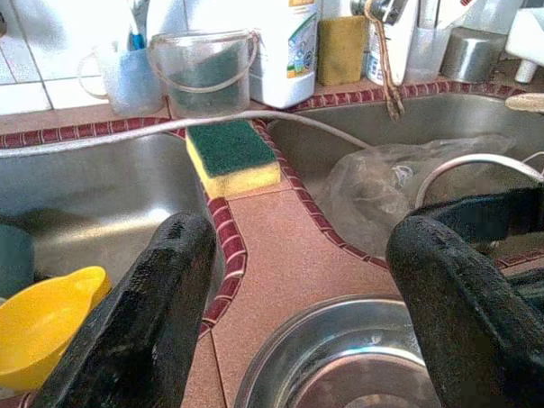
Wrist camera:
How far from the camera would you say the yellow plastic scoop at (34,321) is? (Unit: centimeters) 35.7 cm.
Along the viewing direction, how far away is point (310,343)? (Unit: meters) 0.188 m.
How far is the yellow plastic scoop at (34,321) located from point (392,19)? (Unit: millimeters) 539 mm.
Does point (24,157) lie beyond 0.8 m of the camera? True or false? False.
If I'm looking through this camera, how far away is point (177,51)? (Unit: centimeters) 38.9 cm.
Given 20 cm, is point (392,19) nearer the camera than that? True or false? False.
